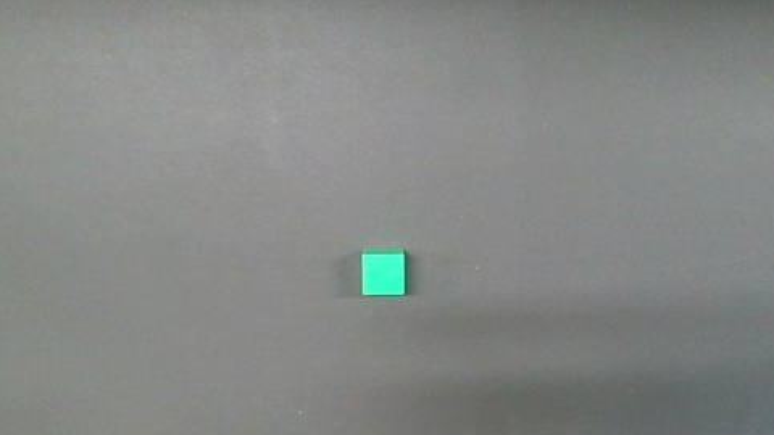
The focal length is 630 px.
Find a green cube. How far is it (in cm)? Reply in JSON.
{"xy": [382, 265], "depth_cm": 54.0}
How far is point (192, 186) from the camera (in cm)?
54.9
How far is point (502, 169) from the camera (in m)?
0.55
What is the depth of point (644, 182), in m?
0.55
